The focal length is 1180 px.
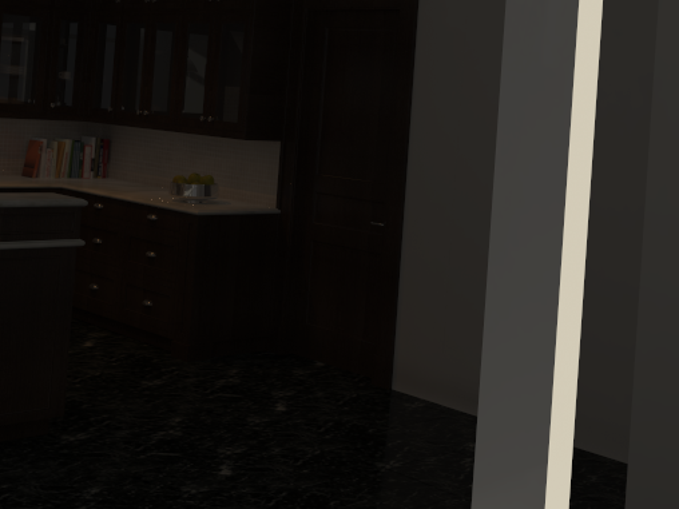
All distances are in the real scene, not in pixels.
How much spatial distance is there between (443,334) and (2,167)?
12.9 feet

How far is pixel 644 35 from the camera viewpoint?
547cm

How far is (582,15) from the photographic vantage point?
181 centimetres

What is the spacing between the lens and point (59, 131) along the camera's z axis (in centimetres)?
911

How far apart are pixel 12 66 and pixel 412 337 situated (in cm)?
367

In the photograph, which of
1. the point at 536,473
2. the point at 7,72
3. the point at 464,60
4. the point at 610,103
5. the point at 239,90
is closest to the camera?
the point at 536,473

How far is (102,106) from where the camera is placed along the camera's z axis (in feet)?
28.6

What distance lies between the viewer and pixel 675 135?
419cm

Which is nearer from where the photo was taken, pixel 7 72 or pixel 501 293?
pixel 501 293

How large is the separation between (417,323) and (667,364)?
2.58 m

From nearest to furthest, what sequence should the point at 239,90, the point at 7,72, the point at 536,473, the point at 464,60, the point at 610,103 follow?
the point at 536,473 → the point at 610,103 → the point at 464,60 → the point at 239,90 → the point at 7,72

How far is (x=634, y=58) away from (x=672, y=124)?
142 cm

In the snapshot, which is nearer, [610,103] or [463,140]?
[610,103]

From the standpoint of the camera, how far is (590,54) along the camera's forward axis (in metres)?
1.84

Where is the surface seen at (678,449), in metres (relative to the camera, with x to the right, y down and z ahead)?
(1.21, 0.70, 4.26)

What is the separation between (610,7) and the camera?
5.62 metres

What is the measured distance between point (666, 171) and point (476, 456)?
8.18 ft

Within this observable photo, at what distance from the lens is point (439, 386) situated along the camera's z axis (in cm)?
664

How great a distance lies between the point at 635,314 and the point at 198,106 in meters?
3.44

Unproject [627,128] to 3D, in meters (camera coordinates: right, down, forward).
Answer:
(1.39, -0.60, 5.58)

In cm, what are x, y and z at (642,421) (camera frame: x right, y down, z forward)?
(111, 61, 437)

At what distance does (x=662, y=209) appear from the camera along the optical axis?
4.25 meters

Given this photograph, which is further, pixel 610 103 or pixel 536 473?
pixel 610 103
